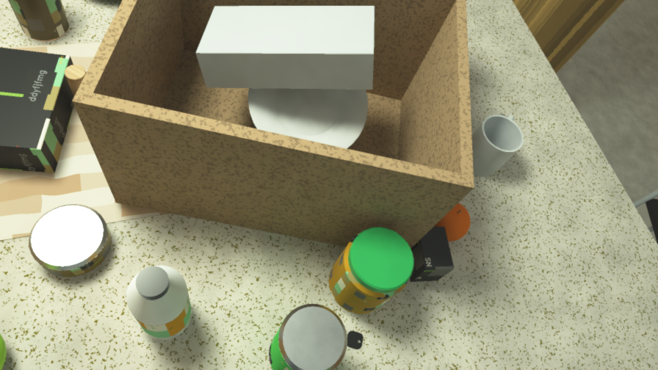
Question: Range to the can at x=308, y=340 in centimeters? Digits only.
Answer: 48.6

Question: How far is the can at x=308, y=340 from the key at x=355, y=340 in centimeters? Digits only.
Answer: 13.5

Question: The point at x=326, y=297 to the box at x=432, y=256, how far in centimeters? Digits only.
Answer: 15.2

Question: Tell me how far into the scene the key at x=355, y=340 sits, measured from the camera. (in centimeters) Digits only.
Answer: 60.3

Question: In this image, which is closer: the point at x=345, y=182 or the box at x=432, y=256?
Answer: point at x=345, y=182

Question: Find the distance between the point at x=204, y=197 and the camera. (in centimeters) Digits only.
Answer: 57.6

